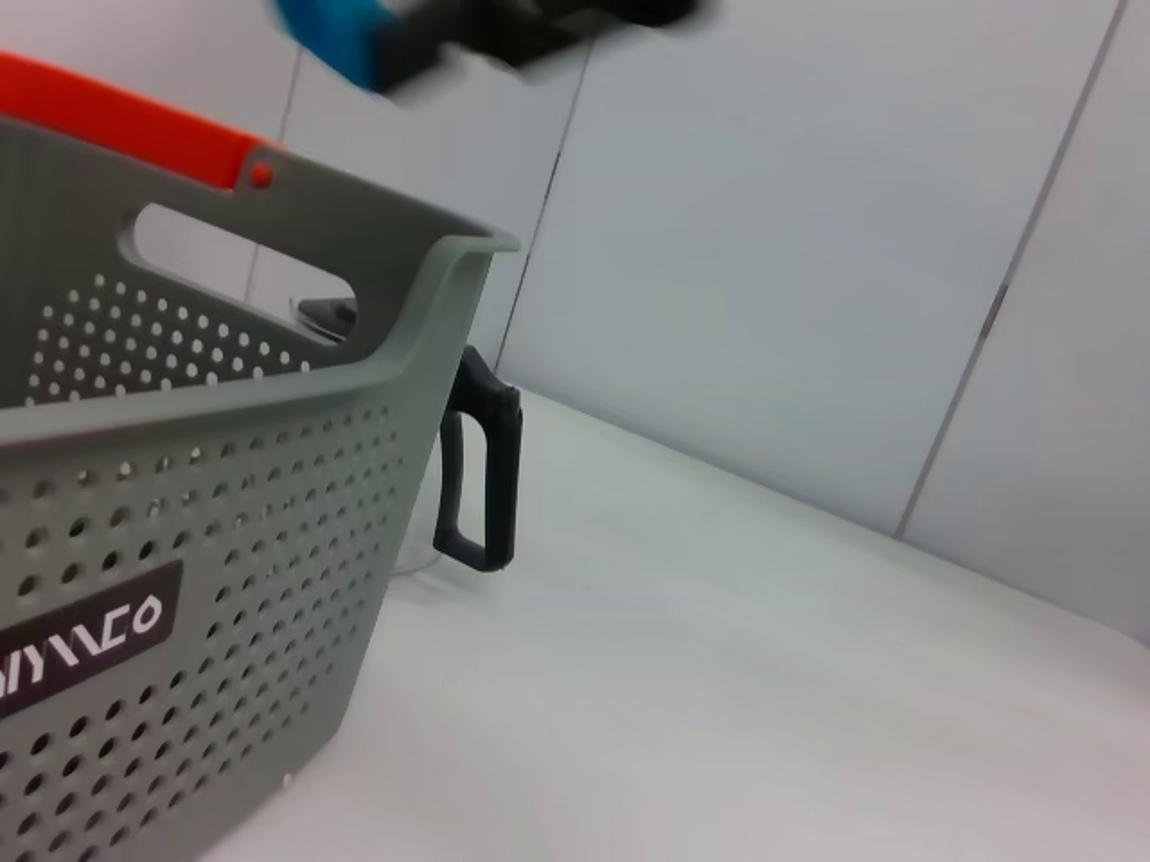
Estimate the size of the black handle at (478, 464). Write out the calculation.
Real span ≈ 10.0 cm
Edge pixels: (472, 565), (485, 365)
Apparent span = √((485 − 472)² + (565 − 365)²) = 200 px
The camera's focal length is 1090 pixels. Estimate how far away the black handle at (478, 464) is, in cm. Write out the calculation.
Distance from the camera = focal length × real span ÷ apparent span = 1090 × 10.0 ÷ 200 = 54.5 cm
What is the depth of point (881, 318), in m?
0.90
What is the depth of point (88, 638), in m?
0.23
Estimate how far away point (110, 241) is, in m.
0.44
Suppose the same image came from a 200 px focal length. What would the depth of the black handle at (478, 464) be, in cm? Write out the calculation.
Distance from the camera = focal length × real span ÷ apparent span = 200 × 10.0 ÷ 200 = 10.0 cm
